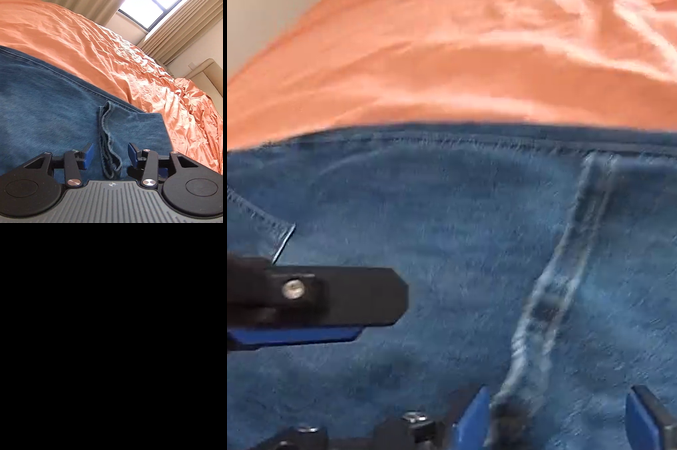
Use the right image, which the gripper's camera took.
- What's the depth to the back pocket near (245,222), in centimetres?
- It's about 38.5 centimetres away.
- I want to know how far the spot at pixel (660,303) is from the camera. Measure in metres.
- Somewhere near 0.215 metres.
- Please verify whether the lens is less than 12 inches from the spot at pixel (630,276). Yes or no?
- yes
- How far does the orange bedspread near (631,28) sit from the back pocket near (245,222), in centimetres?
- approx 37.6 centimetres
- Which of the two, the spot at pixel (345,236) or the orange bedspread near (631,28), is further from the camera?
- It would be the orange bedspread near (631,28).
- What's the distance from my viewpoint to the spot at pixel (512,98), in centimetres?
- Somewhere near 39.6 centimetres.
